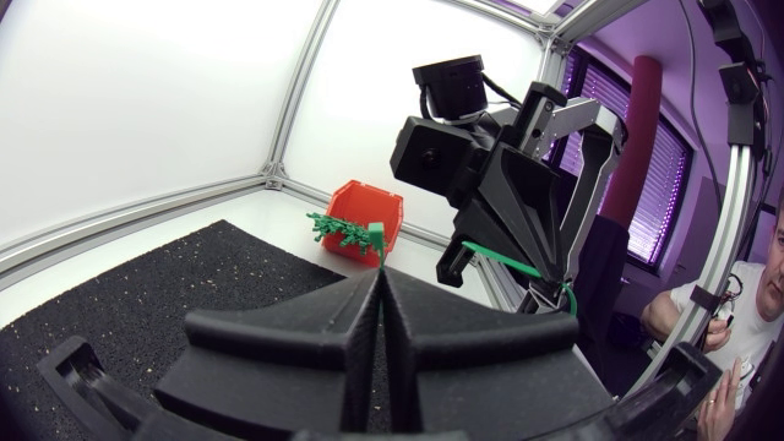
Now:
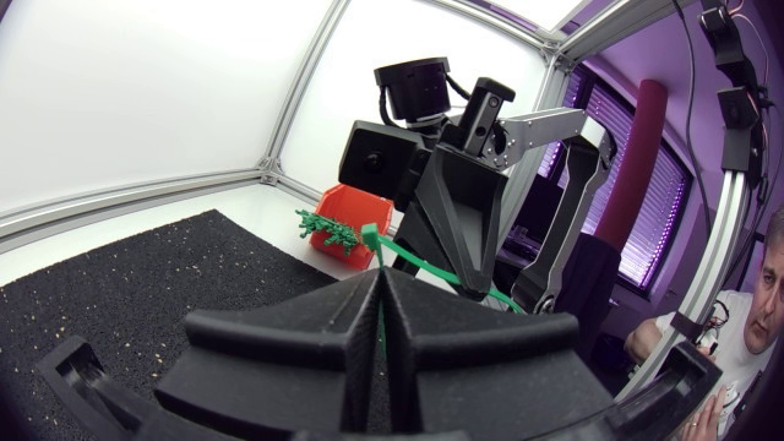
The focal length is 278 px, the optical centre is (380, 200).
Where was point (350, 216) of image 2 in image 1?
[360, 215]
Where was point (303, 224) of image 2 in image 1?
[316, 228]
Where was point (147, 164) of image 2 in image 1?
[150, 180]
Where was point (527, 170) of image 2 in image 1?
hidden
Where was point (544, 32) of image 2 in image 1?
[538, 16]
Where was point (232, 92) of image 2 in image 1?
[229, 99]
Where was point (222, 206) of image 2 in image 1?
[229, 216]
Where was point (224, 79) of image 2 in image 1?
[221, 86]
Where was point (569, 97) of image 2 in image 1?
[565, 79]
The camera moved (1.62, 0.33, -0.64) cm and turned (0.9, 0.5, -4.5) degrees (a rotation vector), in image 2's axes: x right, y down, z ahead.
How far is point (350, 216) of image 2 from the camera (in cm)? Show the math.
In image 1: (360, 215)
Lens distortion: small
Without the rotation = (360, 215) rotated by (-0.9, -0.5, 4.5) degrees = (356, 218)
Parallax in x = 356 − 350 = 6 px, too small to triangulate
Depth ≈ 73.0 cm
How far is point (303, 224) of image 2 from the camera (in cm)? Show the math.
In image 1: (316, 228)
Lens distortion: small
Without the rotation = (316, 228) rotated by (-0.9, -0.5, 4.5) degrees = (311, 227)
Parallax in x = 311 − 303 = 8 px, too small to triangulate
Depth ≈ 42.5 cm
